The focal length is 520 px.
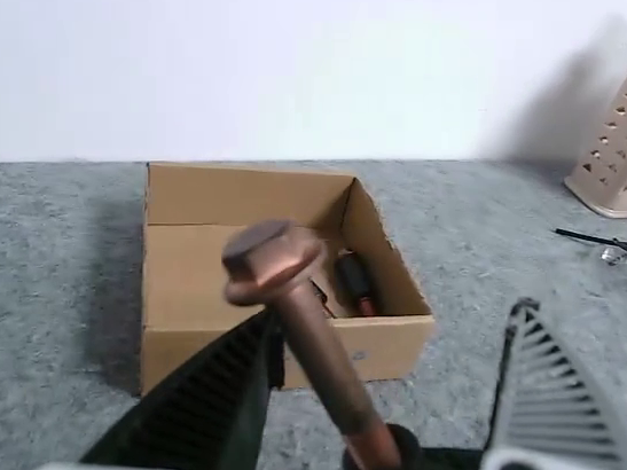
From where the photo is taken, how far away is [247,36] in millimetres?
406

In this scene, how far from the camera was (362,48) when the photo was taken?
0.445 metres

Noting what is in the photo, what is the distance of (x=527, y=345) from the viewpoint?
10.5 cm

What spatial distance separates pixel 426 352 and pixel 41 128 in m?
0.328

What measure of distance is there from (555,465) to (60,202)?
1.213ft

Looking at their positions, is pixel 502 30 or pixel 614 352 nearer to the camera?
pixel 614 352

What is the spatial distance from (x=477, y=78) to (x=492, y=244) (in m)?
0.173

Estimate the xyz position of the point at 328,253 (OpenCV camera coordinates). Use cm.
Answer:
(1.1, 1.4, 38.4)

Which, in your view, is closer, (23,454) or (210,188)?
(23,454)

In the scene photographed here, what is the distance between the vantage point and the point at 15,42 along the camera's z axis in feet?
1.169

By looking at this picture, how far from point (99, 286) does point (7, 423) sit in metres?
0.097

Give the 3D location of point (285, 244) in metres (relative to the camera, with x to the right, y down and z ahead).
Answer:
(-0.005, 0.002, 0.090)

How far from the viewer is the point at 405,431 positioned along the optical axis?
0.117 meters

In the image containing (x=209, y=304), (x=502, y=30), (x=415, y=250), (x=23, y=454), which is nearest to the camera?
(x=23, y=454)

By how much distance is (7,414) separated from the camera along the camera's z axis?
23.9cm

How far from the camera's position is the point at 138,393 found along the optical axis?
261 mm

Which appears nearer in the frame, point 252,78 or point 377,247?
point 377,247

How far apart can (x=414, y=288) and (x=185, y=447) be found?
23.2 centimetres

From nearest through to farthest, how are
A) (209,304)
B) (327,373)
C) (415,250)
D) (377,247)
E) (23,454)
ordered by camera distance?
(327,373)
(23,454)
(209,304)
(377,247)
(415,250)

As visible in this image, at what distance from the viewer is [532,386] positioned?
98 millimetres

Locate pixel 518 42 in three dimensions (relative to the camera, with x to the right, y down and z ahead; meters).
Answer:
(0.196, -0.183, 0.496)

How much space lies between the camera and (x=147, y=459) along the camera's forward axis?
0.262 ft

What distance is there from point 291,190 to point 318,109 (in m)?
0.121
